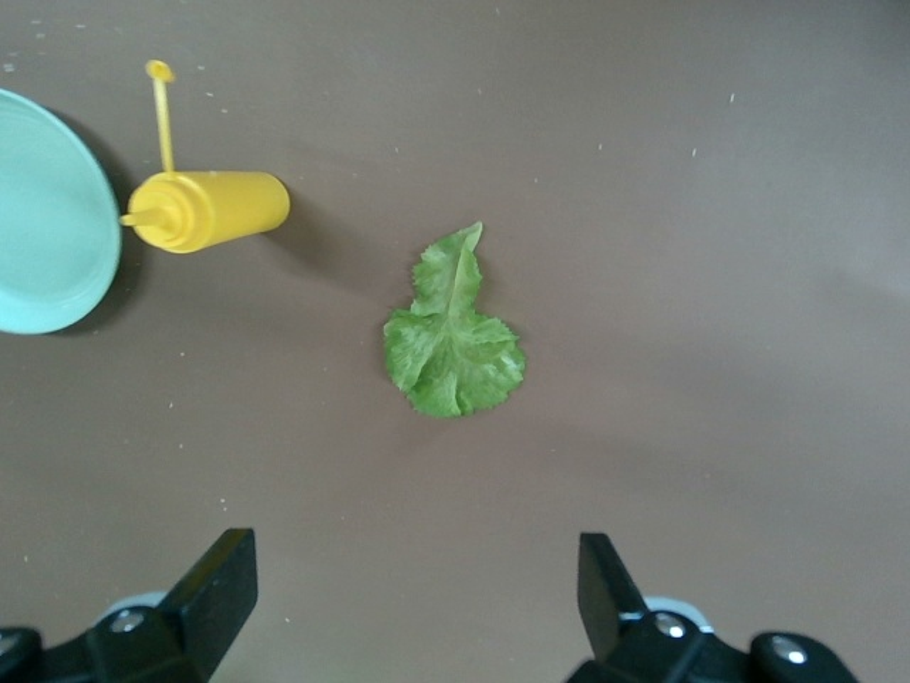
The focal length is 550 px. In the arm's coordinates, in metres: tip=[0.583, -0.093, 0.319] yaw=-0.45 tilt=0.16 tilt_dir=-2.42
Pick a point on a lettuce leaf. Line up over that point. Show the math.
Lettuce leaf: pixel (451, 332)
Spot straight below the gripper: (465, 318)
Error right in the picture ≈ -0.012 m
Error up in the picture ≈ -0.012 m
Picture right, in the arm's axes = (cos(yaw), sin(yaw)) = (cos(-0.45), sin(-0.45)) = (0.900, -0.435)
Picture up, in the arm's axes = (-sin(yaw), cos(yaw)) = (0.435, 0.900)
Move = error right * picture right + error up * picture up = -0.012 * (0.900, -0.435) + (-0.012) * (0.435, 0.900) = (-0.016, -0.006) m
New position = tip + move = (0.583, -0.093) + (-0.016, -0.006) = (0.567, -0.099) m
Length of the move = sqrt((-0.016)^2 + (-0.006)^2) = 0.017 m
Lined up before the move (within 0.02 m)? 0.017 < 0.02, so yes
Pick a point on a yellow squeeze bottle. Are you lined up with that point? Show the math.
Yellow squeeze bottle: pixel (212, 208)
Spot straight below the gripper: (465, 318)
Error right in the picture ≈ -0.148 m
Error up in the picture ≈ 0.094 m
Picture right, in the arm's axes = (cos(yaw), sin(yaw)) = (cos(-0.45), sin(-0.45)) = (0.900, -0.435)
Picture up, in the arm's axes = (-sin(yaw), cos(yaw)) = (0.435, 0.900)
Move = error right * picture right + error up * picture up = -0.148 * (0.900, -0.435) + 0.094 * (0.435, 0.900) = (-0.092, 0.149) m
New position = tip + move = (0.583, -0.093) + (-0.092, 0.149) = (0.491, 0.056) m
Length of the move = sqrt((-0.092)^2 + 0.149^2) = 0.175 m
Lined up (within 0.02 m)? 0.175 >= 0.02, so no
